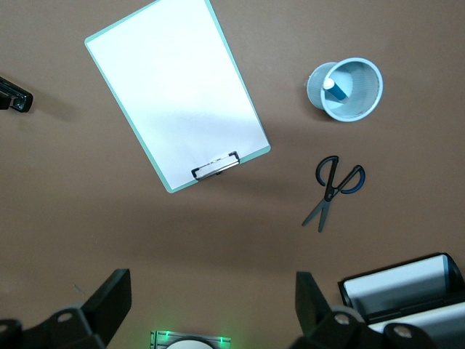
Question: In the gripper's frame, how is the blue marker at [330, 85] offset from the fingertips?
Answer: Right by 14.4cm, up by 15.7cm, forward by 23.8cm

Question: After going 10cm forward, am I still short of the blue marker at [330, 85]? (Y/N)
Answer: Y

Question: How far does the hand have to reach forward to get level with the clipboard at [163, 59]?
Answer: 35.0cm

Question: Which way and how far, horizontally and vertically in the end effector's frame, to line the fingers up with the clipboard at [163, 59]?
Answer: Left by 10.8cm, up by 22.1cm

